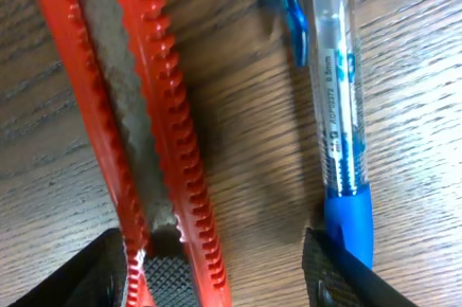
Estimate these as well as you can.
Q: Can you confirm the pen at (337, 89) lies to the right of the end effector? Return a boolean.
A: true
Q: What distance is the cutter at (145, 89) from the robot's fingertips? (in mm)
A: 47 millimetres
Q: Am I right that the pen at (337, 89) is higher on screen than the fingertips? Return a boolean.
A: true
